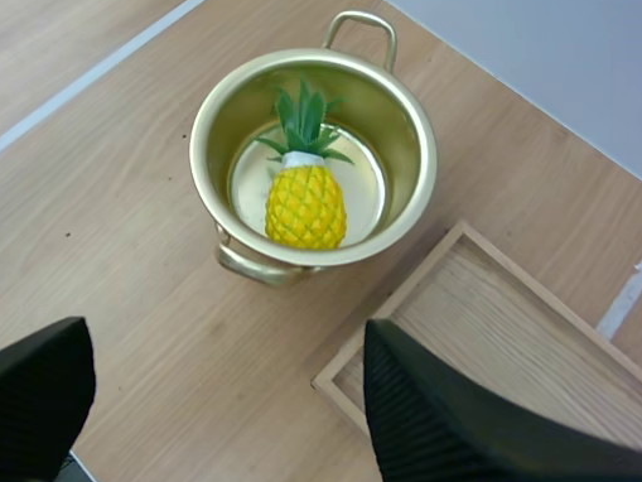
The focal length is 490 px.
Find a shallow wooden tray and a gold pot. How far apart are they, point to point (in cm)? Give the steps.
Shallow wooden tray: at (469, 304), depth: about 35.1 cm
Gold pot: at (379, 120), depth: about 37.6 cm
Gap in the image plane: about 15.0 cm
Depth gap = 37.6 - 35.1 = 2.5 cm
Distance = sqrt(gap in the image plane^2 + depth gap^2) = sqrt(15.0^2 + 2.5^2) = 15.2 cm
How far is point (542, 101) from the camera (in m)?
0.422
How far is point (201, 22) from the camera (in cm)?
45.8
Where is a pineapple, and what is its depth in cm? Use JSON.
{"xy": [307, 216], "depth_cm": 32.5}
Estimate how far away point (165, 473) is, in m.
0.314
